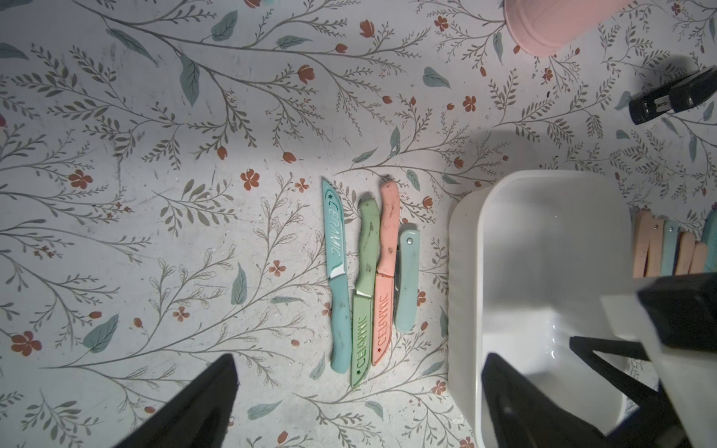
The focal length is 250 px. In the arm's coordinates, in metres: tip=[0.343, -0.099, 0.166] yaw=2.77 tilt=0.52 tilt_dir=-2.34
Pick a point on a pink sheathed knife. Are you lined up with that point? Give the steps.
Pink sheathed knife: at (389, 189)
Going straight down, the gripper lands at: (324, 281)
Offset right in the image ≈ 0.060 m
Offset up in the image ≈ 0.082 m
Image right, in the arm's axes = (cos(yaw), sin(yaw)) = (cos(2.77), sin(2.77)) = (-0.932, 0.363)
Image up, in the arm's axes = (-sin(yaw), cos(yaw)) = (-0.363, -0.932)
Move = offset right × image right + offset up × image up = 0.060 × (-0.932, 0.363) + 0.082 × (-0.363, -0.932) = (-0.086, -0.055) m
Target = tip + move = (0.343, -0.099) + (-0.086, -0.055) = (0.257, -0.154) m
Distance to move = √((-0.086)² + (-0.055)²) = 0.102 m
Lined up (within 0.02 m)? 0.102 ≥ 0.02, so no
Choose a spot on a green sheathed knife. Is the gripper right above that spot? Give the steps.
Green sheathed knife: at (369, 207)
Going straight down, the gripper lands at: (324, 281)
Offset right in the image ≈ 0.042 m
Offset up in the image ≈ 0.066 m
Image right, in the arm's axes = (cos(yaw), sin(yaw)) = (cos(2.77), sin(2.77)) = (-0.932, 0.363)
Image up, in the arm's axes = (-sin(yaw), cos(yaw)) = (-0.363, -0.932)
Move = offset right × image right + offset up × image up = 0.042 × (-0.932, 0.363) + 0.066 × (-0.363, -0.932) = (-0.063, -0.046) m
Target = tip + move = (0.343, -0.099) + (-0.063, -0.046) = (0.280, -0.145) m
Distance to move = √((-0.063)² + (-0.046)²) = 0.078 m
Lined up (within 0.02 m)? 0.078 ≥ 0.02, so no
